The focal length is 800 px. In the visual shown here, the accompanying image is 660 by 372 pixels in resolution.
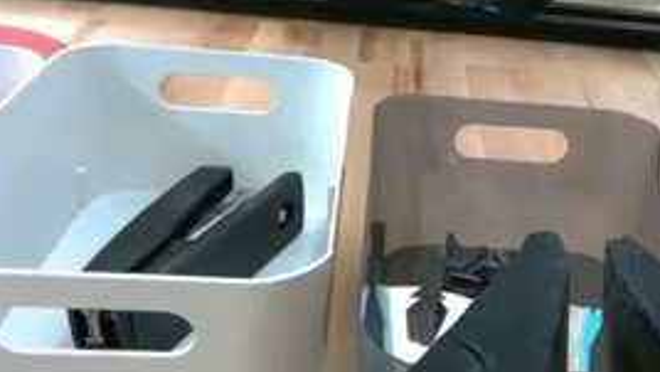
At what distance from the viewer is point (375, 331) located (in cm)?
38.2

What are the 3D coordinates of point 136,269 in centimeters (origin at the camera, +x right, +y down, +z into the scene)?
(-7.7, 3.4, 36.3)

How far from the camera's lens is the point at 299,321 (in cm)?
27.0

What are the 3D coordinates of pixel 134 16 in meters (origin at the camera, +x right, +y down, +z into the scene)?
(-0.167, -0.152, 0.752)

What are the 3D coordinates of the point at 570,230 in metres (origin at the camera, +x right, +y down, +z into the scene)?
(0.131, 0.025, 0.424)

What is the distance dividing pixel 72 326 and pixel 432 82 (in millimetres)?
392

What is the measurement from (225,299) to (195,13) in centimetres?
56.2

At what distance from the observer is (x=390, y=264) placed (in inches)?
16.98

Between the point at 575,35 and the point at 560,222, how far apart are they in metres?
0.397

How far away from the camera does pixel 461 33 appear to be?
0.765m

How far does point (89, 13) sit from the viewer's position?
74.8 cm

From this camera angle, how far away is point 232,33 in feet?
2.396

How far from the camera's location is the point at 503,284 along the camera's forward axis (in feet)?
0.290

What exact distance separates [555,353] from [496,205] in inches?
14.47

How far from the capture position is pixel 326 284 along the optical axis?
0.271m

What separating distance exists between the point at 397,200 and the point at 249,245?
8.9cm

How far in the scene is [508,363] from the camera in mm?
69
